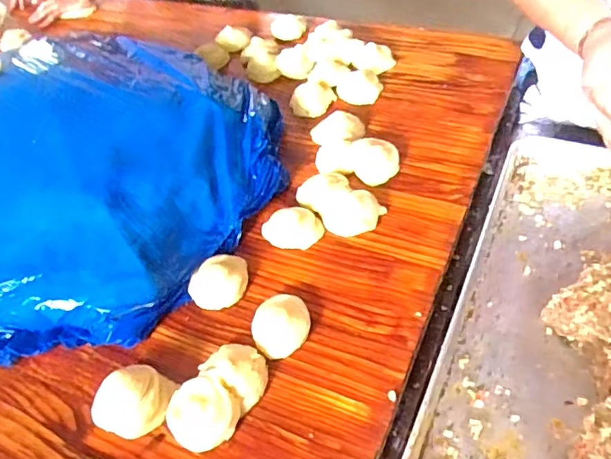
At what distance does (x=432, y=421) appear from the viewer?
24.46 inches

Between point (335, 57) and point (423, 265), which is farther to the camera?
point (335, 57)

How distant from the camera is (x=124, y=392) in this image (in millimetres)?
627

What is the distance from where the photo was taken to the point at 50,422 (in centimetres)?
67.8

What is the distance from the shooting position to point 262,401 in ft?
2.107

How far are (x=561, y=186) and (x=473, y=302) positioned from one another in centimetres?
26.1

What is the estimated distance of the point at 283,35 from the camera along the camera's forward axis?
46.38 inches

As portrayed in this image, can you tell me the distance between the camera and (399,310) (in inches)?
27.68

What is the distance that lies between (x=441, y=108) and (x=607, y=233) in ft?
1.132

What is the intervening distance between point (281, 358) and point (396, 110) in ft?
1.667

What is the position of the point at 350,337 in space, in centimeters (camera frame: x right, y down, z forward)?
(5.8, 13.8, 68.4)

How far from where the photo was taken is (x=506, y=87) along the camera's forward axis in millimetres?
973

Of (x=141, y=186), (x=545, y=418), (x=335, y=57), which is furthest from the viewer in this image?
(x=335, y=57)

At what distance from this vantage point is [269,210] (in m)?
0.843

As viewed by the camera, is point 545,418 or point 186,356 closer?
point 545,418

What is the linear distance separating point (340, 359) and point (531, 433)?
233mm

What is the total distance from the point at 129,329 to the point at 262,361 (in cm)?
18.7

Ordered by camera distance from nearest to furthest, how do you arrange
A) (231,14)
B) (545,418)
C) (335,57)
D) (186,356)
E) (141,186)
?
1. (545,418)
2. (186,356)
3. (141,186)
4. (335,57)
5. (231,14)

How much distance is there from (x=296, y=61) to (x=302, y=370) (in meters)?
0.655

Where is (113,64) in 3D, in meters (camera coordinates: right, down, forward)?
(-0.372, -0.318, 1.035)

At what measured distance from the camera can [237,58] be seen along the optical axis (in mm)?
1177

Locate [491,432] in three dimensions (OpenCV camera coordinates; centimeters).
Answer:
(21.3, 23.2, 61.2)

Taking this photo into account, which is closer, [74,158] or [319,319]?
[319,319]
